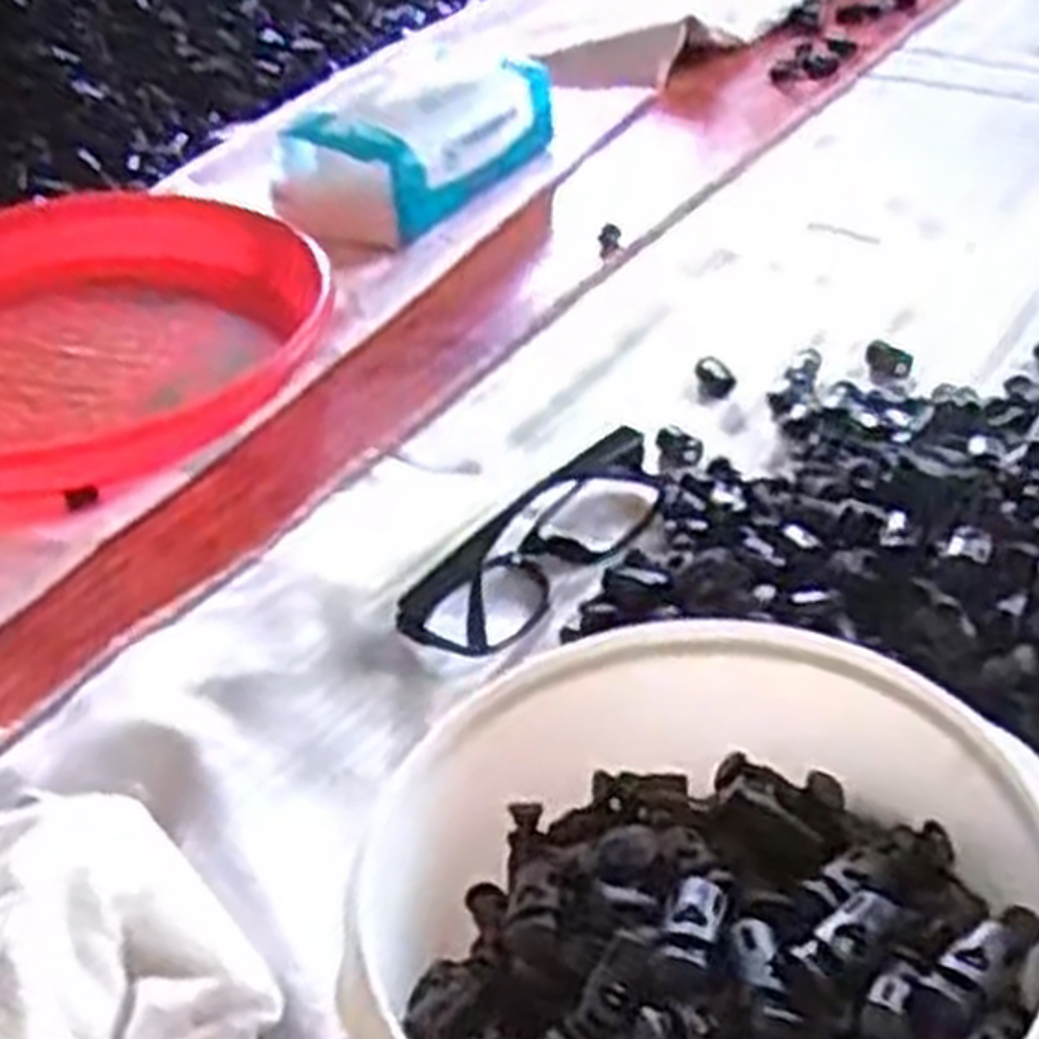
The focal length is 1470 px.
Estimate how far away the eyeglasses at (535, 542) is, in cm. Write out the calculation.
Edge pixels: (402, 635), (641, 433)
True size ≈ 11.8 cm
Size in the image = sqrt((641 - 402)^2 + (635 - 433)^2) = 313 px
Distance = focal length * true size / size in the image = 1470 * 11.8 / 313 = 55.4 cm
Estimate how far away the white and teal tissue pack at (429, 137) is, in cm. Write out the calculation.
Edge pixels: (276, 212), (552, 83)
True size ≈ 17.1 cm
Size in the image = sqrt((552 - 276)^2 + (212 - 83)^2) = 305 px
Distance = focal length * true size / size in the image = 1470 * 17.1 / 305 = 82.4 cm
